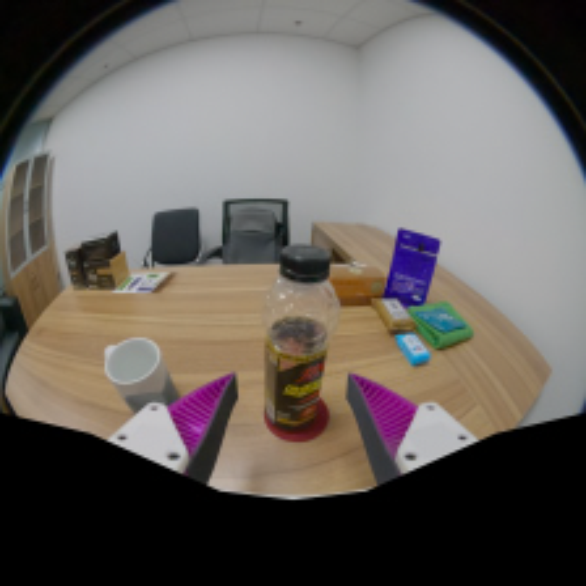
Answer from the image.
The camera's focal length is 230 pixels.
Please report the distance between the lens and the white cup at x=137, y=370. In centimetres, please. About 27.0cm.
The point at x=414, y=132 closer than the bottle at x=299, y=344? nope
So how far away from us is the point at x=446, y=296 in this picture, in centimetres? 64.2cm from the camera.
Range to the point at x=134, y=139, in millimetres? About 1174mm.
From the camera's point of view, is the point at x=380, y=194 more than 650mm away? yep
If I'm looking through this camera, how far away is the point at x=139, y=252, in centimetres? Estimated at 163.9cm.
